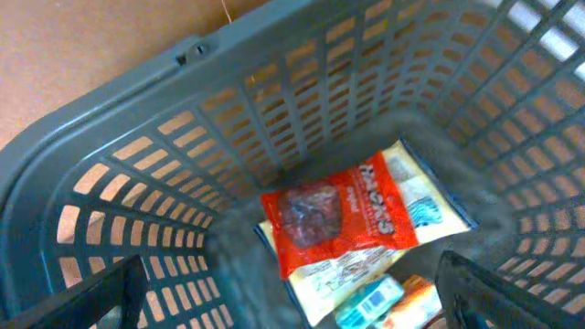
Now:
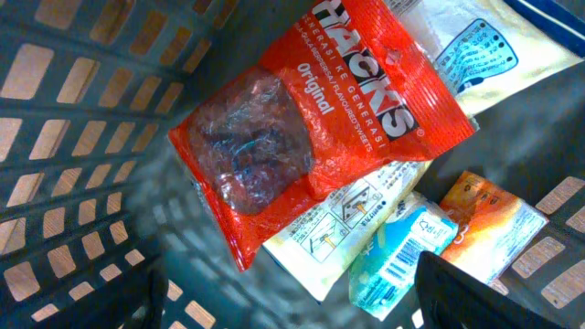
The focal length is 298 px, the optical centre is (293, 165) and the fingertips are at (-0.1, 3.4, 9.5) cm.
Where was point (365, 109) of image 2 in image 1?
[372, 215]
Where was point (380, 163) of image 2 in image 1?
[372, 243]
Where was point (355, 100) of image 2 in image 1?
[368, 210]
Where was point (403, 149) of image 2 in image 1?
[385, 240]
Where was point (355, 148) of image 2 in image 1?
[363, 232]
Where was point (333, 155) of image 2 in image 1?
[351, 232]
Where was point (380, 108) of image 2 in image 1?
[379, 217]
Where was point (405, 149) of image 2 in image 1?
[386, 240]
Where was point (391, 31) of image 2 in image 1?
[391, 188]
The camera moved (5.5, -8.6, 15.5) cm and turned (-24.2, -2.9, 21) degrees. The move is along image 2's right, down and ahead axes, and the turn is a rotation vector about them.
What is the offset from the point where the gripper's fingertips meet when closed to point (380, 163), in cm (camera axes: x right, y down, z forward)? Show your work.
Same point in image 1: (372, 243)
Lens distortion: small
Corrected for the turn = (372, 243) rotated by (24.2, 2.9, -21) degrees = (388, 81)
Disparity in y = 81 - 163 = -82 px
Pixels from centre = 81 - 165 = -84 px
Depth = (focal length * move down - pixels from centre * move ahead) / disparity = (298 * (-8.6) - (-84) * 15.5) / (-82) = (-2562.8 - (-1302)) / (-82) = -1260.8 / (-82) = 15.4 cm
Right of the camera = (x - centre x) * depth / focal length = (380 - 293) * 15.4 / 298 = 4.5 cm
Down from the camera = (y - centre y) * depth / focal length = (163 - 165) * 15.4 / 298 = -0.1 cm
Offset = (right, down, depth) - fingertips = (4.5, -0.1, 15.4) - (-0.1, 3.4, 9.5) = (4.6, -3.5, 5.9) cm
Between the fingers? no
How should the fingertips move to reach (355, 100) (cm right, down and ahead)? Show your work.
Same point in image 1: (368, 210)
Lens distortion: small
Corrected for the turn = (368, 210) rotated by (24.2, 2.9, -21) degrees = (376, 49)
Disparity in y = 49 - 100 = -51 px
Pixels from centre = 49 - 165 = -116 px
Depth = (focal length * move down - pixels from centre * move ahead) / disparity = (298 * (-8.6) - (-116) * 15.5) / (-51) = (-2562.8 - (-1798)) / (-51) = -764.8 / (-51) = 15.0 cm
Right of the camera = (x - centre x) * depth / focal length = (355 - 293) * 15.0 / 298 = 3.1 cm
Down from the camera = (y - centre y) * depth / focal length = (100 - 165) * 15.0 / 298 = -3.3 cm
Offset = (right, down, depth) - fingertips = (3.1, -3.3, 15.0) - (-0.1, 3.4, 9.5) = (3.2, -6.7, 5.5) cm
Between the fingers? no
